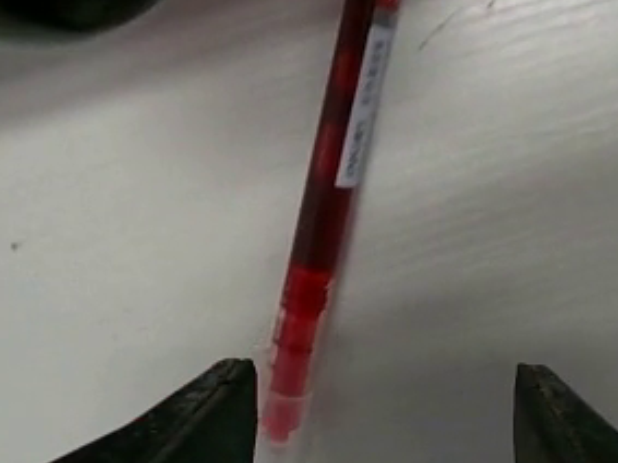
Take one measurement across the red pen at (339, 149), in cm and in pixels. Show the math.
True span ≈ 1.1 cm
Edges: (313, 144), (368, 156)
Span in the image = √((368 - 313)² + (156 - 144)²) = 56 px
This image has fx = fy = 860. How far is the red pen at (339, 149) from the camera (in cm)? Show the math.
Depth = focal length · true span / span in the image = 860 · 1.1 / 56 = 16.9 cm
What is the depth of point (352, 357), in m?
0.178
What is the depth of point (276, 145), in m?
0.169
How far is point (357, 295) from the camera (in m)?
0.175
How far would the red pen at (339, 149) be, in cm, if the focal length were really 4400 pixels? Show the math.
Depth = focal length · true span / span in the image = 4400 · 1.1 / 56 = 86.4 cm
